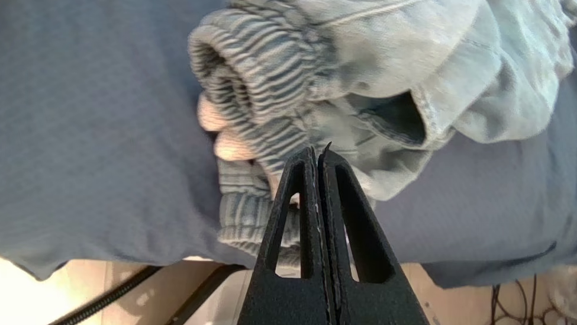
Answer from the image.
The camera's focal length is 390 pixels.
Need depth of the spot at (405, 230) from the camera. 39.7 cm
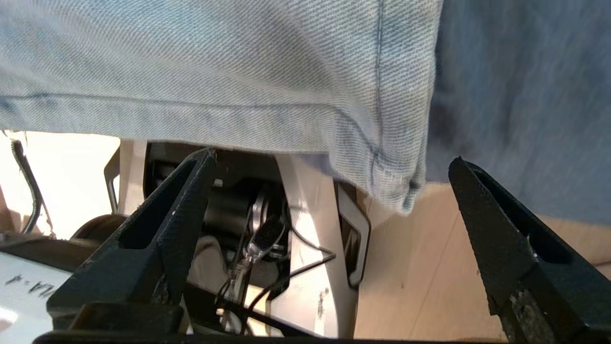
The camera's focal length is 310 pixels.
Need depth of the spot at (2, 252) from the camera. 34.0 cm
